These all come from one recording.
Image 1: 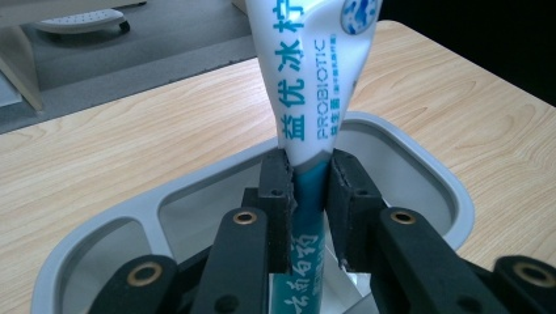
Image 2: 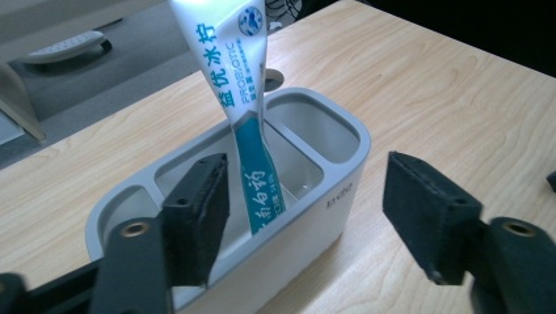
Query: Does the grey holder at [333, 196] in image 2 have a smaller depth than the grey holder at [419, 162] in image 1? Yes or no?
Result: no
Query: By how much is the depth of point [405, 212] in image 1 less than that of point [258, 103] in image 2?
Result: 0.06 m
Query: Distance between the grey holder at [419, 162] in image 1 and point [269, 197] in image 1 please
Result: 0.08 m
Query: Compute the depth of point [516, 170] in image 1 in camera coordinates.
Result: 0.27 m
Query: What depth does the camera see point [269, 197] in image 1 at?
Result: 0.08 m
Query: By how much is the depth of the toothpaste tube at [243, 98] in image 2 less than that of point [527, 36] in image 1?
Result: 0.81 m
